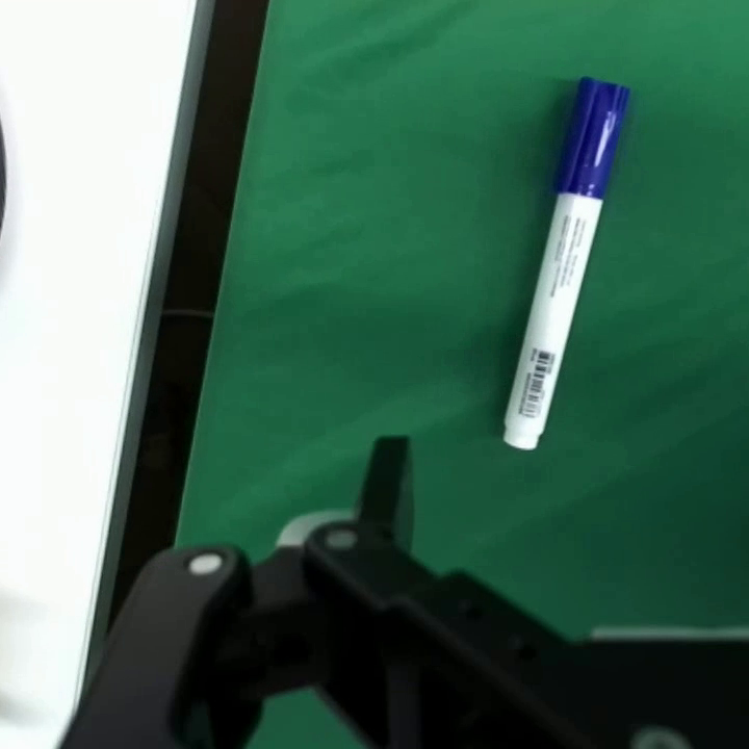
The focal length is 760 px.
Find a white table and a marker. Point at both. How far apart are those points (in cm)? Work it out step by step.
White table: pixel (58, 416), depth ≈ 31.5 cm
Marker: pixel (564, 265), depth ≈ 26.3 cm
Gap in the image plane ≈ 21.0 cm
Depth gap = 31.5 − 26.3 = 5.2 cm
Straight-line distance = √(gap in the image plane² + depth gap²) = √(21.0² + 5.2²) = 21.6 cm
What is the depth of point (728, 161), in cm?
27.0
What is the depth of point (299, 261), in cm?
27.7
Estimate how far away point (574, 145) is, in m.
0.251
